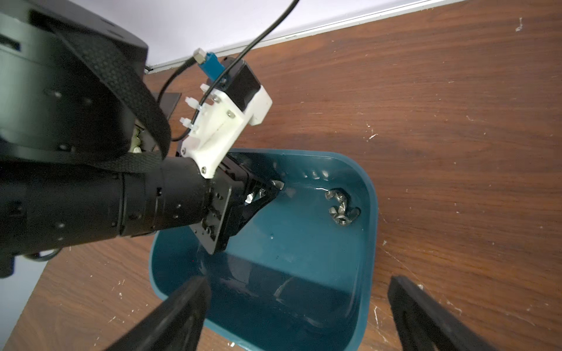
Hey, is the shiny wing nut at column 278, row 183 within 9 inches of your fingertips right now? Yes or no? yes
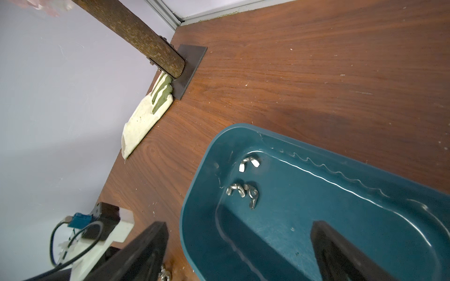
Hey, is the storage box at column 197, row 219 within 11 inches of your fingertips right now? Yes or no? yes
